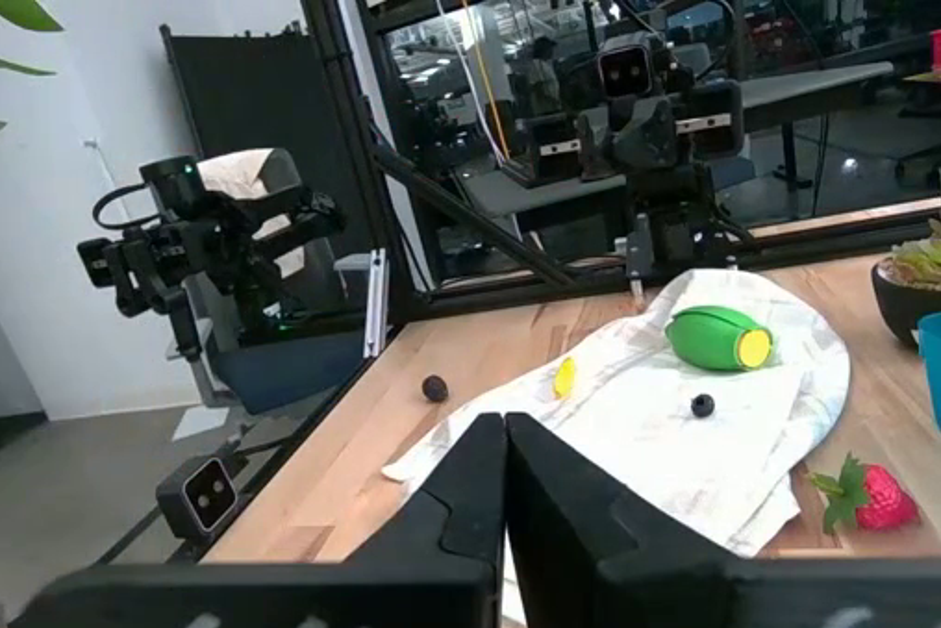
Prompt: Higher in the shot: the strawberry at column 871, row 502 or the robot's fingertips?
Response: In the shot, the robot's fingertips appear higher than the strawberry at column 871, row 502.

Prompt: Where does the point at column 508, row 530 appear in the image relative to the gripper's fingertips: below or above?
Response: In the image, the point at column 508, row 530 is below the gripper's fingertips.

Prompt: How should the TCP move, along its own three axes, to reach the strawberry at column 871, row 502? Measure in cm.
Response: 19.6 centimeters to the right, 12.7 centimeters down and 15.2 centimeters forward in the gripper frame.

